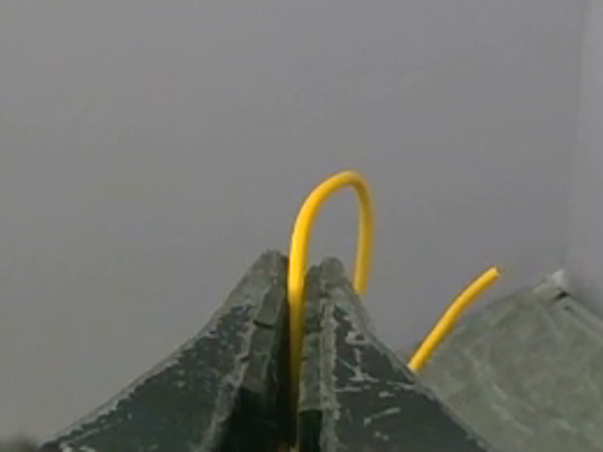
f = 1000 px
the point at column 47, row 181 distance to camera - 731 millimeters.
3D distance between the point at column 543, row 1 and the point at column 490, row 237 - 253 millimeters.
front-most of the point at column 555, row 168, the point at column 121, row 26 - The point at column 121, row 26.
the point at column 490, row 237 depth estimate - 1030 millimeters.
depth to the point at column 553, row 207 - 1065 millimeters.
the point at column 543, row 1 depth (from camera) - 910 millimeters.
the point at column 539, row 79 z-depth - 958 millimeters.
